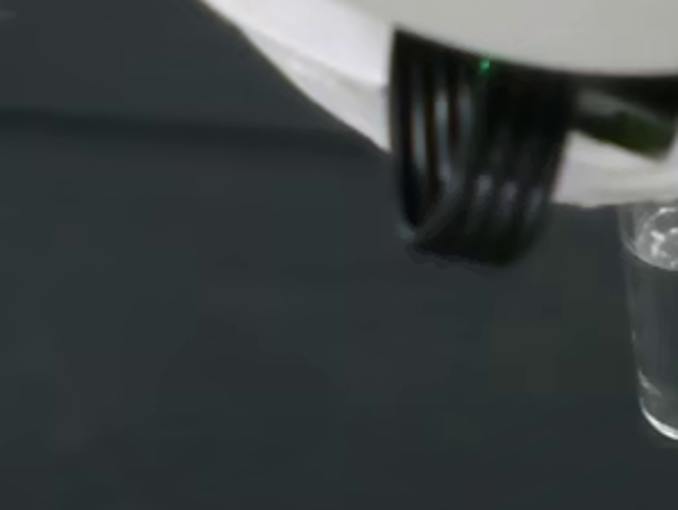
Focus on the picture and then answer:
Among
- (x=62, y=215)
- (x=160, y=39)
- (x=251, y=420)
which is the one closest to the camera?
(x=251, y=420)

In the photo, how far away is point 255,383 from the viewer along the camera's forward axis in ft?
1.599

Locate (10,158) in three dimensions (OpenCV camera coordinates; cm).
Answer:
(-12.9, -3.7, 57.6)

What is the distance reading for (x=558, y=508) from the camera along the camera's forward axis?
0.441 metres

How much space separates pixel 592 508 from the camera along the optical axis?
440 millimetres

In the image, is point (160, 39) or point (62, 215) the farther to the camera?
point (160, 39)

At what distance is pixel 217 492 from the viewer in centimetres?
45.8

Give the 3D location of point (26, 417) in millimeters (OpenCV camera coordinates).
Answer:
(-105, 56, 486)

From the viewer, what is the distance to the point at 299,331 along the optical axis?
50.2 centimetres

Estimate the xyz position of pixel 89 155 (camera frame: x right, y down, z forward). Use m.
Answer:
(-0.098, -0.039, 0.574)

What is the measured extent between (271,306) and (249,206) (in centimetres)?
5.3

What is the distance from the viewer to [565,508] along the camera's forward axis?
1.446 ft

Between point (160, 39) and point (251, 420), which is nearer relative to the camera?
point (251, 420)

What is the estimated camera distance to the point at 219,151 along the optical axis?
0.570 meters

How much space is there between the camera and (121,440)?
0.476 meters

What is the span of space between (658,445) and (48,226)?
0.810 ft

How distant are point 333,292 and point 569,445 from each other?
0.109 metres

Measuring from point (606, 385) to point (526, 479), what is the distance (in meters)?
0.048

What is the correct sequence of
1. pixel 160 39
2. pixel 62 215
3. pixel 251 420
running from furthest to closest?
pixel 160 39 → pixel 62 215 → pixel 251 420

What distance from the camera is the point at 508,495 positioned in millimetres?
446

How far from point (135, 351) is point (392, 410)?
9.6 centimetres

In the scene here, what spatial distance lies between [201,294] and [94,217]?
60 mm
